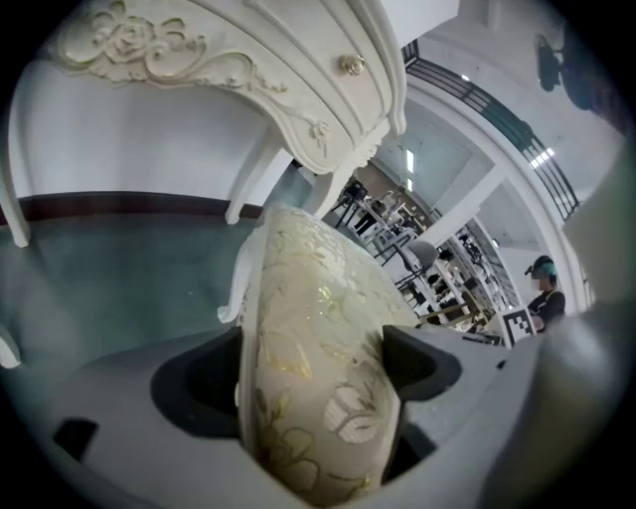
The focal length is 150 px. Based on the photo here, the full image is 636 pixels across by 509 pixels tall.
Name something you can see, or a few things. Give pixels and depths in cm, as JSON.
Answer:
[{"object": "cushion", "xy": [313, 367], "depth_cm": 6.5}]

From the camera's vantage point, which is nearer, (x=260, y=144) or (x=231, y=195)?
(x=260, y=144)

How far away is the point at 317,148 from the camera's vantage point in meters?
0.22

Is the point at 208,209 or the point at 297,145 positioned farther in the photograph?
the point at 208,209

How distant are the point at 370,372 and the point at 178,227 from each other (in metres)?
0.78

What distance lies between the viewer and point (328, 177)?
1.185 feet

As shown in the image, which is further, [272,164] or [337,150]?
[272,164]

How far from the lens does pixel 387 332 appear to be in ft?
0.28

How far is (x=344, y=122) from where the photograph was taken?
199 mm

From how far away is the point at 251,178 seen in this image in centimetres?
56.7

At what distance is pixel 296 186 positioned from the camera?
6.822ft

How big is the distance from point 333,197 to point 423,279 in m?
2.73

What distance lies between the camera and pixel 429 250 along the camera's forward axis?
1.66 meters

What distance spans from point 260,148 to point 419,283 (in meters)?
2.65

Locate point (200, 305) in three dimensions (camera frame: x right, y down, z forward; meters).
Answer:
(-0.385, 0.166, 0.411)

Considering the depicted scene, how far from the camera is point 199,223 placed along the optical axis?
1.943 ft

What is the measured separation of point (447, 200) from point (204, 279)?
17.964ft

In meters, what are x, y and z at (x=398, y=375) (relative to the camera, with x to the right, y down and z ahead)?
(0.050, 0.073, 0.070)
